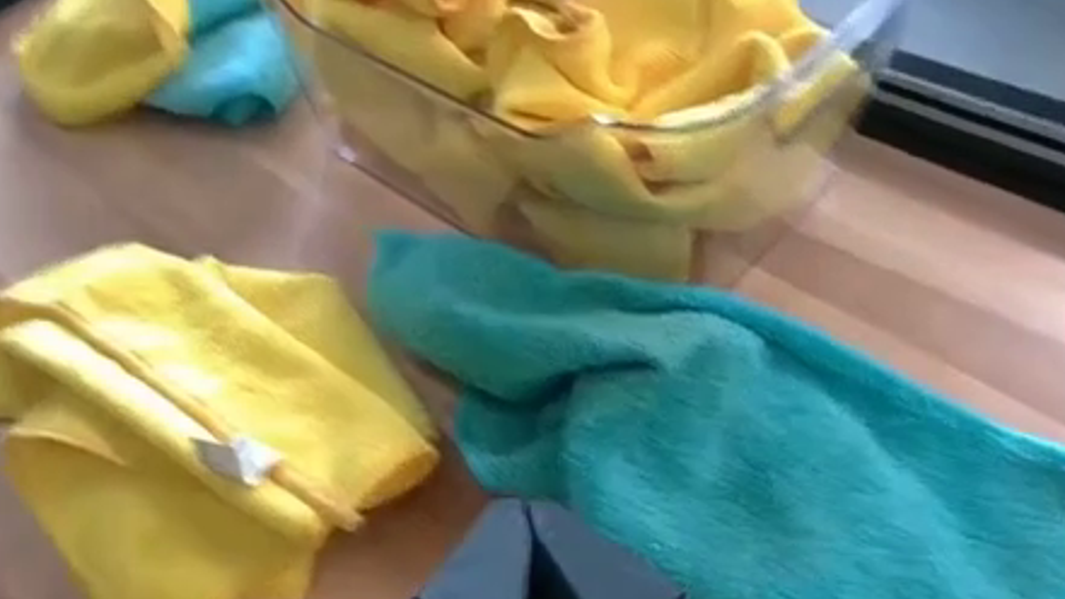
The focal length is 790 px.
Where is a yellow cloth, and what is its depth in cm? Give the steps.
Location: (150, 351)
Endpoints: (45, 525), (345, 301)
Span in pixels = √((345 - 45)² + (525 - 301)²) = 374 px
Physical span ≈ 14.1 cm
Distance = focal length × physical span / span in pixels = 790 × 14.1 / 374 = 29.8 cm
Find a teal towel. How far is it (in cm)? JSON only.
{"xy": [904, 539], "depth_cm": 23.1}
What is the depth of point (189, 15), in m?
0.433
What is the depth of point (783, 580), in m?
0.218
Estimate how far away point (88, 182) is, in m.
0.428
